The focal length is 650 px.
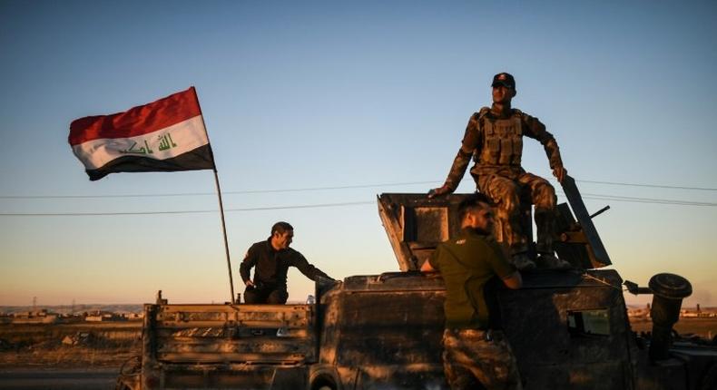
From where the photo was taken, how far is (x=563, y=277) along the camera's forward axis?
18.8 ft

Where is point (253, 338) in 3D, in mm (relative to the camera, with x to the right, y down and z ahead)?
(-882, 1211, 5512)

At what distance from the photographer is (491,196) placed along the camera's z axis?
6.79 metres

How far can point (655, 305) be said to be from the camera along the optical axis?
5.88 m

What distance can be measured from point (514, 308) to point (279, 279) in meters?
3.38

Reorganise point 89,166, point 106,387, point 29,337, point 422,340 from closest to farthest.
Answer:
1. point 422,340
2. point 89,166
3. point 106,387
4. point 29,337

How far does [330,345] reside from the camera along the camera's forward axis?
214 inches

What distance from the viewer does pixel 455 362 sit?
5.00 meters

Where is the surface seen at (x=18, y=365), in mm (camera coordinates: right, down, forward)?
(-12190, 6136, 23484)

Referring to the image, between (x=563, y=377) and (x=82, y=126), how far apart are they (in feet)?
24.7

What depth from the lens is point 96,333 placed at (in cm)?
4519

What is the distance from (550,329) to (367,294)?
157 centimetres

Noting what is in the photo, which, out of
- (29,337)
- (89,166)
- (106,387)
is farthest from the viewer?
(29,337)

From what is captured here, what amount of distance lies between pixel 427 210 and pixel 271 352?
7.71 ft

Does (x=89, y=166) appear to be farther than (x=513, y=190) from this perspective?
Yes

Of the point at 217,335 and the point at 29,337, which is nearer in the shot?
the point at 217,335

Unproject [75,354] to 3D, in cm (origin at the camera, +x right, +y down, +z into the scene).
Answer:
(-1325, 746, 3069)

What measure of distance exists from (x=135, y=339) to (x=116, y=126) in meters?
30.9

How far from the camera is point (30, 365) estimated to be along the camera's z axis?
23.7 m

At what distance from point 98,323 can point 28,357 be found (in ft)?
161

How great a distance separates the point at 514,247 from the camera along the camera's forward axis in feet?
21.1

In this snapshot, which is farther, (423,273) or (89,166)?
(89,166)

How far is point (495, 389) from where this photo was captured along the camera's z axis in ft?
16.0
